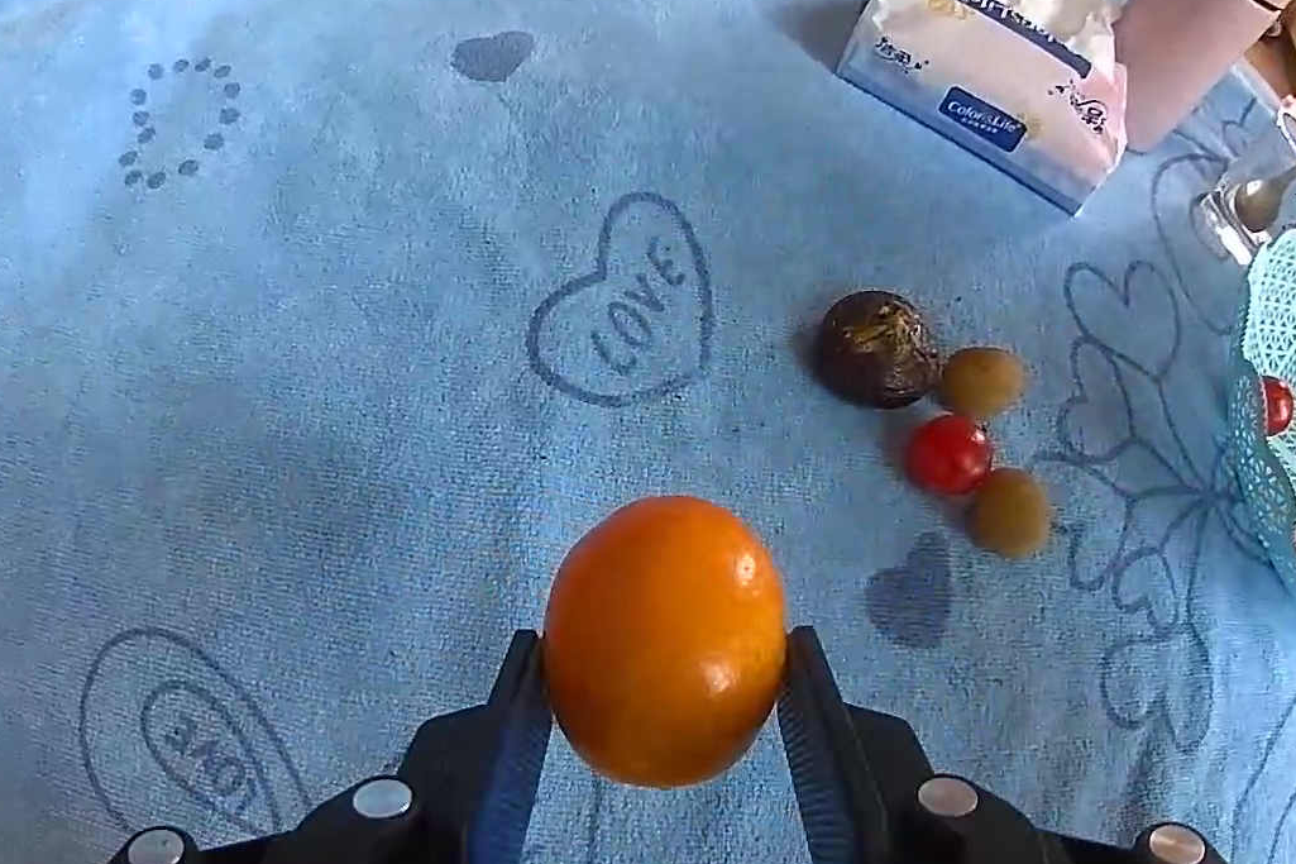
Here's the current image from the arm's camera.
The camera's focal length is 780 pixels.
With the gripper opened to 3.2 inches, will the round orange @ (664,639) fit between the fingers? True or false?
true
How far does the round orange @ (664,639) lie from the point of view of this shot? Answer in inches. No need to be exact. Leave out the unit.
4
